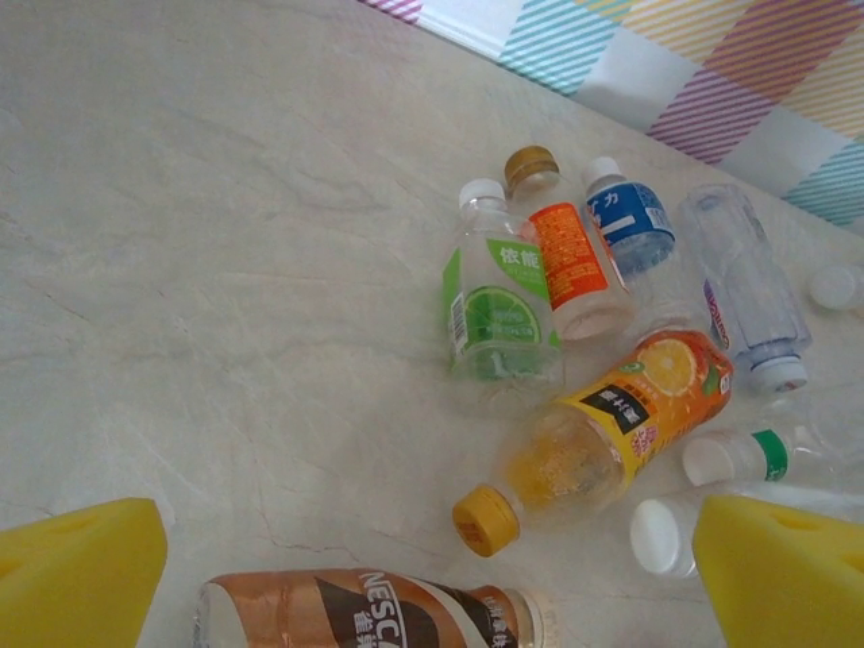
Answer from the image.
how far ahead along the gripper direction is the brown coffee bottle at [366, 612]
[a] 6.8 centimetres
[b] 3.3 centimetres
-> [a]
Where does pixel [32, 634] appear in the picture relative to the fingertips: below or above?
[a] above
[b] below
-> [b]
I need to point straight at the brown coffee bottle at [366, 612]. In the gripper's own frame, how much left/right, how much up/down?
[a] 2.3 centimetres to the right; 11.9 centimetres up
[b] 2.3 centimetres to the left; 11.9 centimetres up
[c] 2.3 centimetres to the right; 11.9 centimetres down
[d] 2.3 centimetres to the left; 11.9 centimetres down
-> [d]
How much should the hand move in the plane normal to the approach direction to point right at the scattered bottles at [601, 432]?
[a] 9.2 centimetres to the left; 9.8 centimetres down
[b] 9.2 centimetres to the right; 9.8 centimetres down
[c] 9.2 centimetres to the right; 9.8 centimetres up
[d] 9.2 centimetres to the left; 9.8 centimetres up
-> [b]
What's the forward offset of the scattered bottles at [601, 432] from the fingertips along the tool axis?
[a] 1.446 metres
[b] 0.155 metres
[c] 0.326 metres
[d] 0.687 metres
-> [b]
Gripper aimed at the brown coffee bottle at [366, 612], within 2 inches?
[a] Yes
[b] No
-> [b]
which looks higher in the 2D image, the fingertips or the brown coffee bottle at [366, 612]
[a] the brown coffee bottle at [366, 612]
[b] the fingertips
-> [b]
